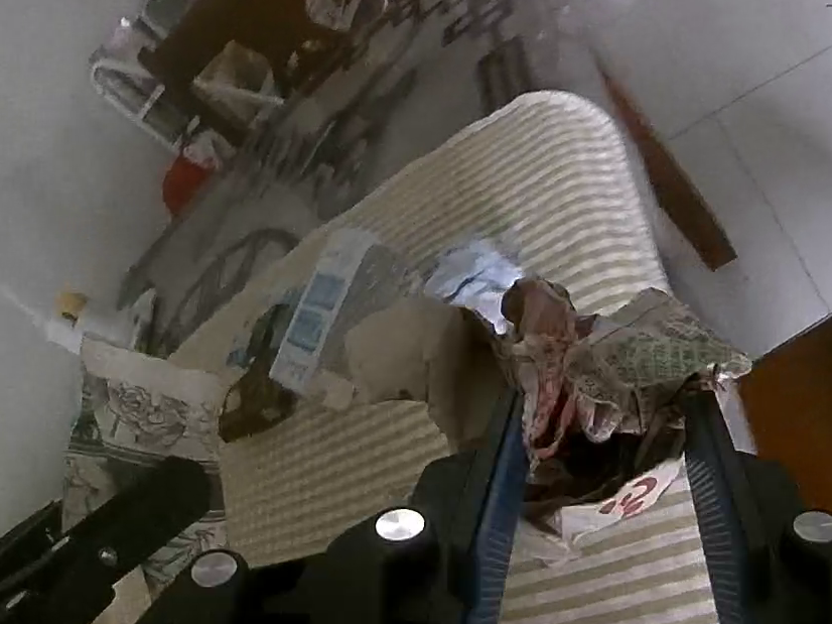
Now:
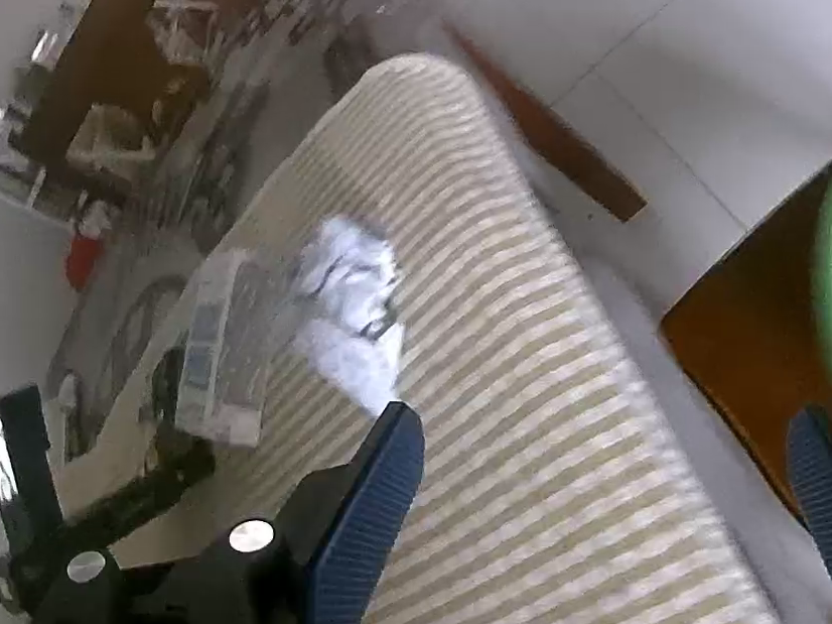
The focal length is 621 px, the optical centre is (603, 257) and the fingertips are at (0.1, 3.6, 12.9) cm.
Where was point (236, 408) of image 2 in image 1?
[335, 376]
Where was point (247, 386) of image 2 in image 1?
[349, 358]
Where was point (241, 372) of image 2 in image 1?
[346, 343]
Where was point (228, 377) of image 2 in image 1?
[334, 346]
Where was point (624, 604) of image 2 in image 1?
[660, 623]
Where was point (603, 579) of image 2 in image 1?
[648, 599]
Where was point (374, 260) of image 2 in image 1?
[507, 282]
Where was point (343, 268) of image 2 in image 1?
[480, 283]
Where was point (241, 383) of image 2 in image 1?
[344, 354]
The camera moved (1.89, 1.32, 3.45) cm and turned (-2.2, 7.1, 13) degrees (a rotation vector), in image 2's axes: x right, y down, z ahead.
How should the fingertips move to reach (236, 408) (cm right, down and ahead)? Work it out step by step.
Match in image 1: (335, 376)
Lens distortion: too large to triangulate
Depth by eye ≈ 29.3 cm
Right of the camera ≈ -20.4 cm
Down from the camera ≈ 8.4 cm
Offset = (right, down, depth) − fingertips = (-20.4, 8.4, 29.3) − (0.1, 3.6, 12.9) = (-20.5, 4.8, 16.4) cm
Between the fingers? no
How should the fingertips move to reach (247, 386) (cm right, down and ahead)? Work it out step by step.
Match in image 1: (349, 358)
Lens distortion: too large to triangulate
Depth by eye ≈ 30.2 cm
Right of the camera ≈ -20.0 cm
Down from the camera ≈ 7.2 cm
Offset = (right, down, depth) − fingertips = (-20.0, 7.2, 30.2) − (0.1, 3.6, 12.9) = (-20.1, 3.6, 17.3) cm
Between the fingers? no
